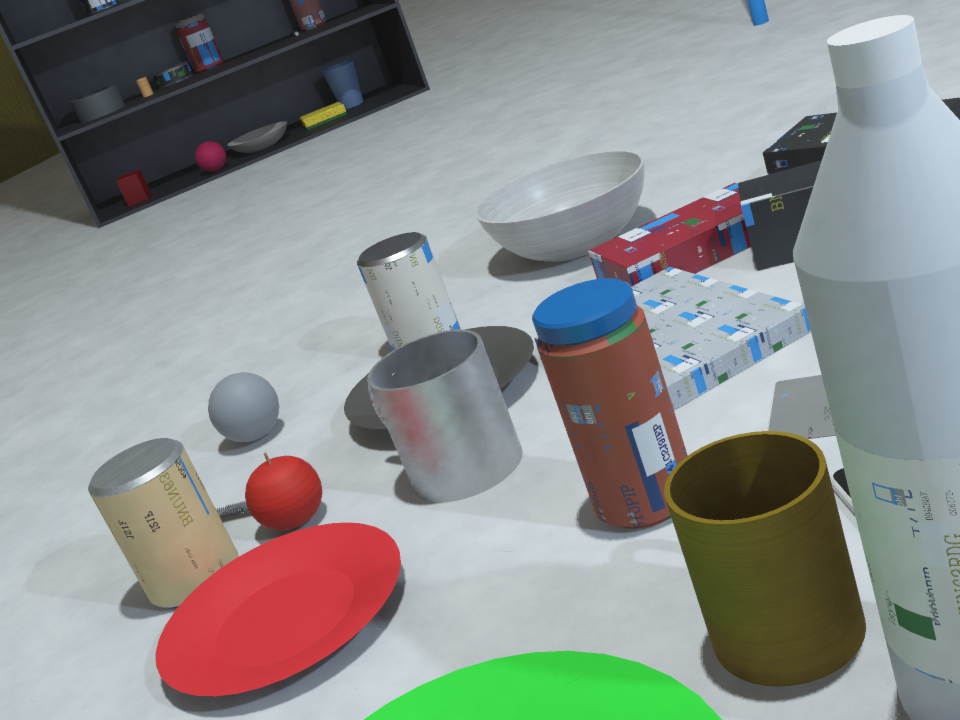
The can at pixel x=407, y=288 has a depth from the camera of one hundred eight centimetres.
The spot at pixel x=200, y=6 appears at a camera distance of two hundred sixty centimetres.
The camera depth at the box at pixel x=677, y=240 is one hundred six centimetres.
The jar at pixel x=611, y=398 sits sixty-eight centimetres from the camera.
From the viewpoint of this photo, the bottle at pixel x=894, y=341 is forty-one centimetres away.
Seen from the camera, the spot at pixel x=377, y=594 lies at a depth of seventy-four centimetres.
The camera sees the spot at pixel x=743, y=62 at a depth of one hundred seventy-seven centimetres.
The spot at pixel x=229, y=615 has a depth from the camera of seventy-nine centimetres.
